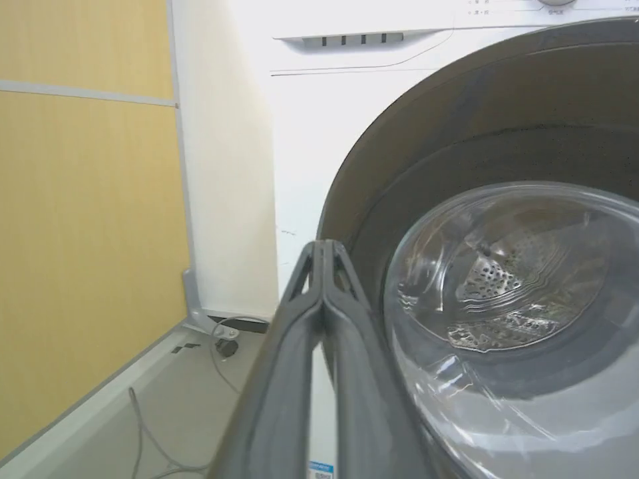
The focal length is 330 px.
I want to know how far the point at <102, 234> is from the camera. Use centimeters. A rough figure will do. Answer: 79 centimeters
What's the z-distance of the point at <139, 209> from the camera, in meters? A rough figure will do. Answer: 0.89 meters
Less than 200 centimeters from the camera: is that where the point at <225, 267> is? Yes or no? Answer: yes
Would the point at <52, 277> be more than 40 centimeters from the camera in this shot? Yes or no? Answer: yes
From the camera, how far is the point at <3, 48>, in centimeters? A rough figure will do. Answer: 55 centimeters
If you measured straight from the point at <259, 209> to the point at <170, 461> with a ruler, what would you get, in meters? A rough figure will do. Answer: 0.66 meters
